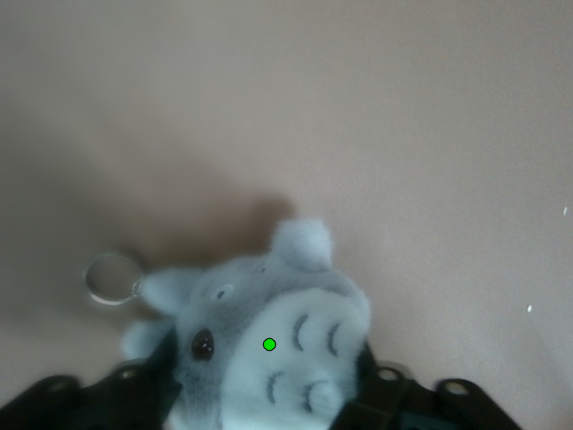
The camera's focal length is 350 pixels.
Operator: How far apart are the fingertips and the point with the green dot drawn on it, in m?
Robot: 0.055
